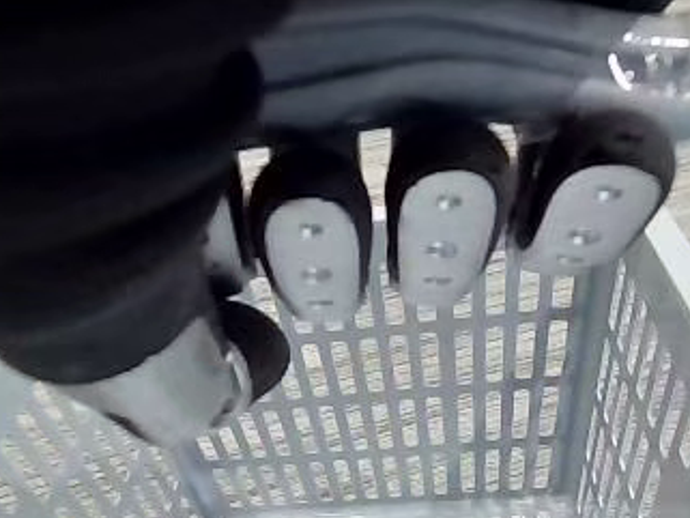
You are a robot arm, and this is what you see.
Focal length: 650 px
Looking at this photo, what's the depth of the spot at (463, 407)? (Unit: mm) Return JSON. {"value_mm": 344}
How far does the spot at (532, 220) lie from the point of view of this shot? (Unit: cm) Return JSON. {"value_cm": 9.3}
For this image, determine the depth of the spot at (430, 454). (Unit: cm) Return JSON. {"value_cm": 34.4}
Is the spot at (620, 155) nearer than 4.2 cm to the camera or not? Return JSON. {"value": false}
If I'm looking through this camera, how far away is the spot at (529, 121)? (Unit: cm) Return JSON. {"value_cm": 8.4}
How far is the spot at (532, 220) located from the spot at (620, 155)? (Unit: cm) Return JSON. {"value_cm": 1.7}
